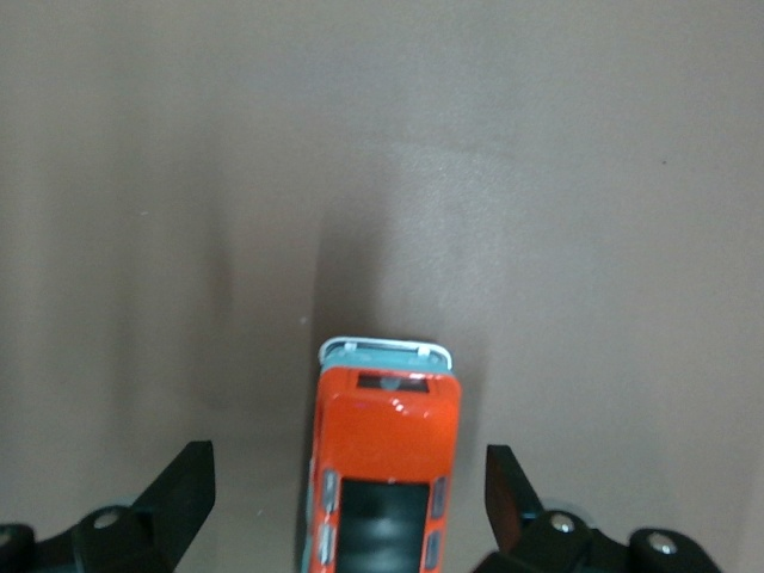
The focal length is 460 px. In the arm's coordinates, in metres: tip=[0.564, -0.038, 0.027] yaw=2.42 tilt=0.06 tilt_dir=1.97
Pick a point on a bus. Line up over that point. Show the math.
Bus: at (384, 470)
Where the gripper would land: (354, 456)
Error right in the picture ≈ 0.010 m
Error up in the picture ≈ 0.004 m
Picture right, in the arm's axes = (cos(yaw), sin(yaw)) = (cos(2.42), sin(2.42)) = (-0.751, 0.661)
Picture up, in the arm's axes = (-sin(yaw), cos(yaw)) = (-0.661, -0.751)
Move = error right × picture right + error up × picture up = 0.010 × (-0.751, 0.661) + 0.004 × (-0.661, -0.751) = (-0.010, 0.004) m
Goal = tip + move = (0.564, -0.038) + (-0.010, 0.004) = (0.554, -0.034) m
Distance to move = √((-0.010)² + 0.004²) = 0.011 m
Lined up before the move (within 0.02 m)? 0.011 < 0.02, so yes
